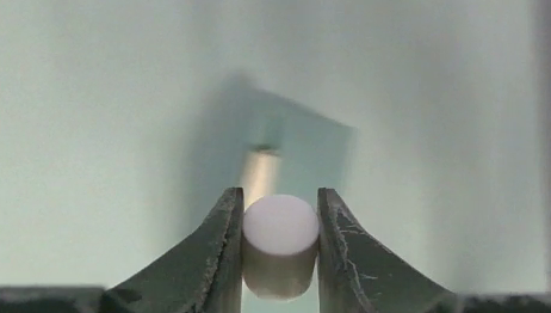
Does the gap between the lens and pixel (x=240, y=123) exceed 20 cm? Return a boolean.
True

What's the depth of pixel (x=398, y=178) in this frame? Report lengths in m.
0.537 m.

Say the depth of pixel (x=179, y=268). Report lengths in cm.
9.1 cm.

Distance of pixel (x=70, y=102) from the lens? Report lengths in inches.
13.8 in.

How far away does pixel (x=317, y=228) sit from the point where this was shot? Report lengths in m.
0.129 m.

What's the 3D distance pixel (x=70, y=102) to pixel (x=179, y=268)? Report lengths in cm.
29.2 cm.

